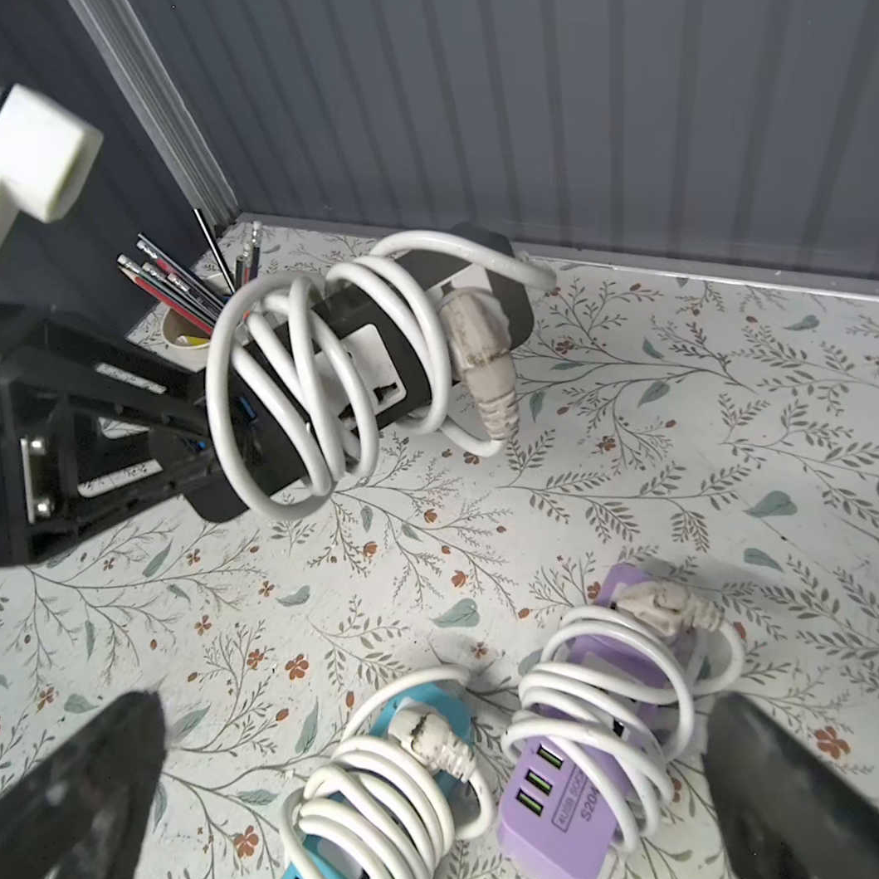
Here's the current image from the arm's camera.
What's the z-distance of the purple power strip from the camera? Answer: About 0.254 metres from the camera.
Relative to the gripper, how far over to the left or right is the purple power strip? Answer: Estimate: 0.054 metres right.
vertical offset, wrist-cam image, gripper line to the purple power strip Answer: Target offset 0.184 metres down.
